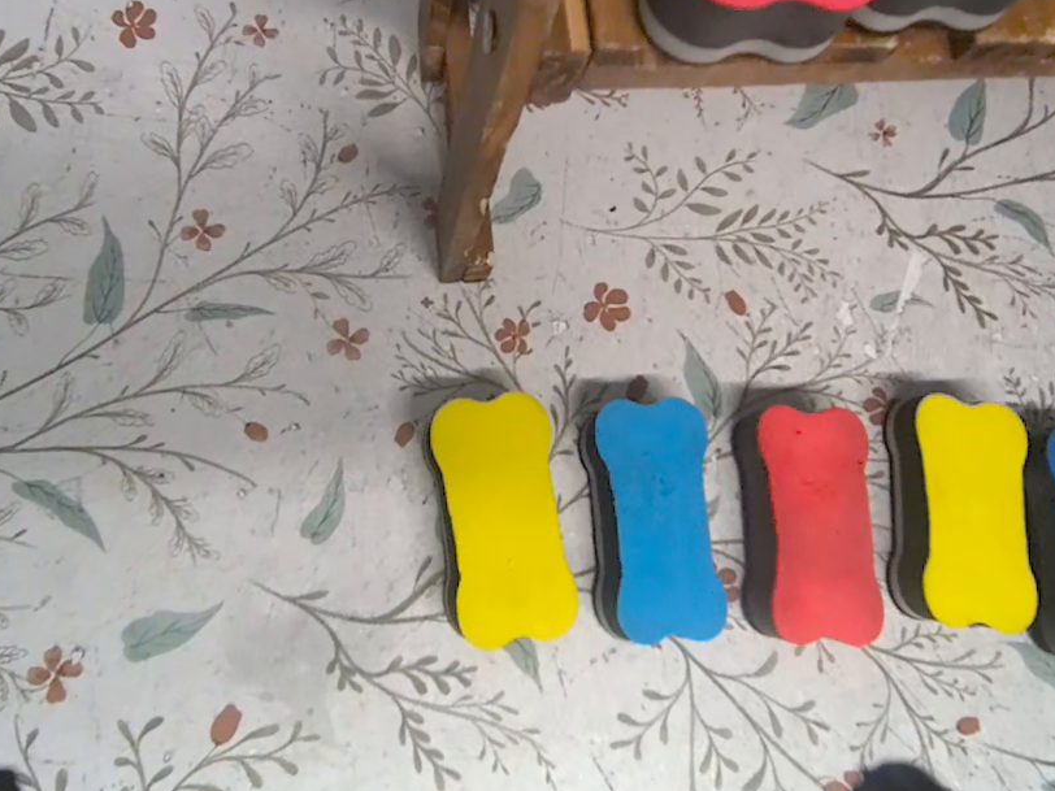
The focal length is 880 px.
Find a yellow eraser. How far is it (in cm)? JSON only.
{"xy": [486, 438], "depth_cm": 27.8}
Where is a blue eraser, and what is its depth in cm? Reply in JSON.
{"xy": [660, 595], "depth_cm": 27.1}
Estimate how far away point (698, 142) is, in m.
0.329
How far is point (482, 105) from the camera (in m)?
0.197
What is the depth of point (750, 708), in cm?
28.4
